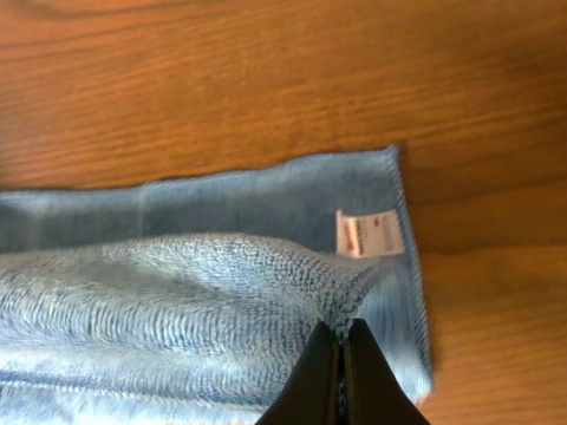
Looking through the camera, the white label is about seven inches away.
